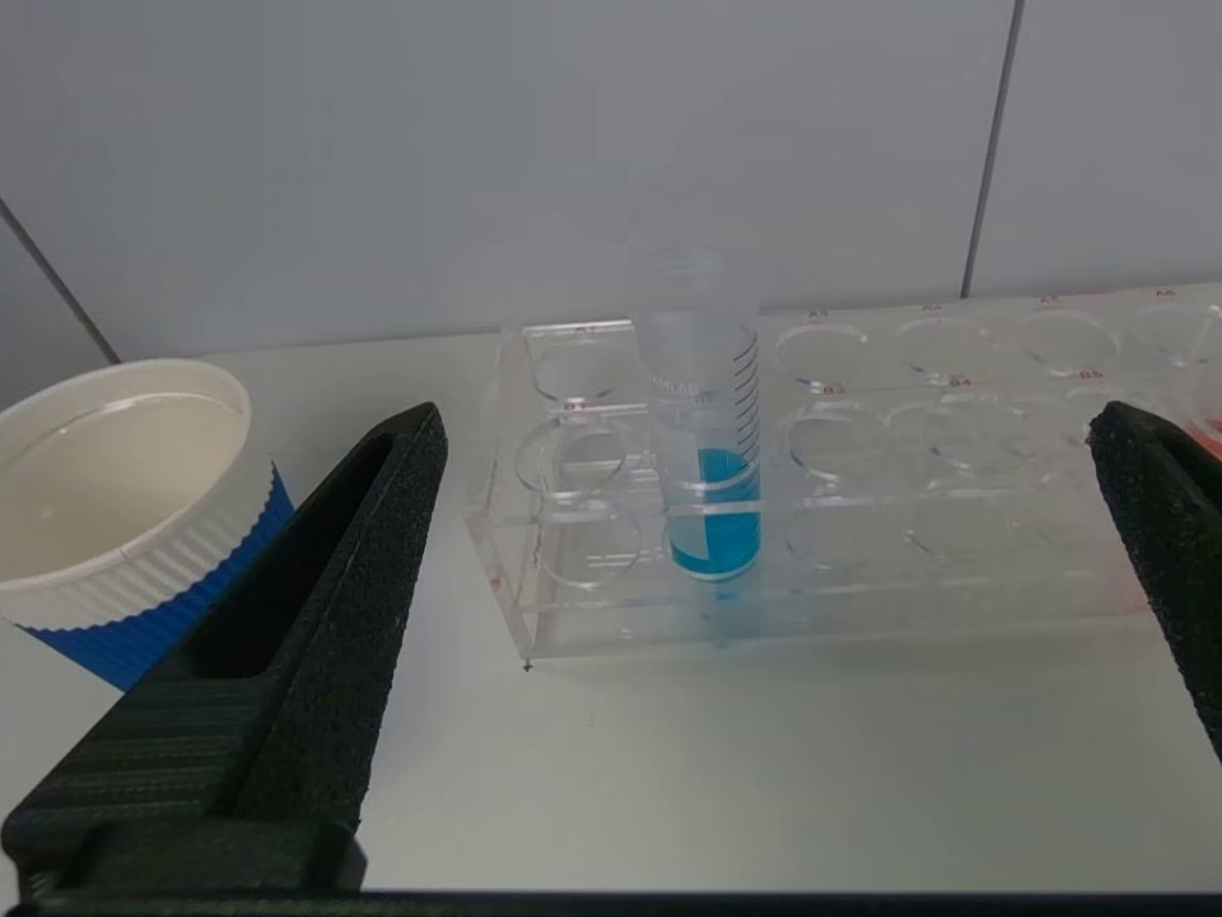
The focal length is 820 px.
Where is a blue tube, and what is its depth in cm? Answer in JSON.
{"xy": [704, 422], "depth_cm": 20.1}
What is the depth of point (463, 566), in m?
0.322
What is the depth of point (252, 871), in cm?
5.7
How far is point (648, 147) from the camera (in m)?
0.330
